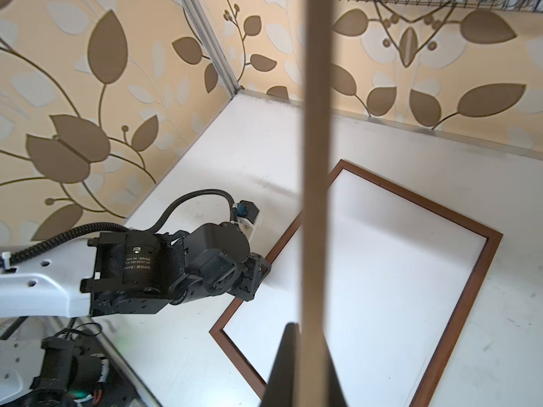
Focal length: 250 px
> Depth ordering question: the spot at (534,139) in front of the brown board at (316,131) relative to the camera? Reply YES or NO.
NO
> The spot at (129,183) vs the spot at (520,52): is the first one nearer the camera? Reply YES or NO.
NO
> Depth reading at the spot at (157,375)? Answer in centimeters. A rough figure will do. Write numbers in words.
fifty centimetres
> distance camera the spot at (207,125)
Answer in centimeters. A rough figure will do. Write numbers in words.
ninety-two centimetres
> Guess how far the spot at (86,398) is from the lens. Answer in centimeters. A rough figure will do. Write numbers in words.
fifty centimetres
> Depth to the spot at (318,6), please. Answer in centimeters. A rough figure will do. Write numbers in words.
six centimetres
